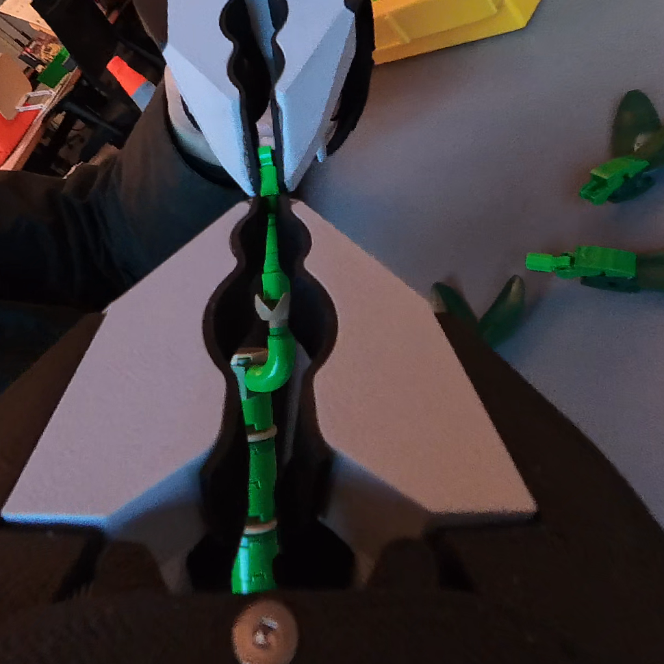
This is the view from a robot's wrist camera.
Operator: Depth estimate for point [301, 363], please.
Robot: About 28 centimetres
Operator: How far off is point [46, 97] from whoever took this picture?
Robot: About 258 centimetres
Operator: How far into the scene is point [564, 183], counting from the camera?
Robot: About 23 centimetres
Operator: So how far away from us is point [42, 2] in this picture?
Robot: About 198 centimetres
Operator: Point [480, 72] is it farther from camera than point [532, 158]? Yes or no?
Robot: Yes
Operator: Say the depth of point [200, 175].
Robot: About 32 centimetres
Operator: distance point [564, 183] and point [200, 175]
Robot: About 20 centimetres
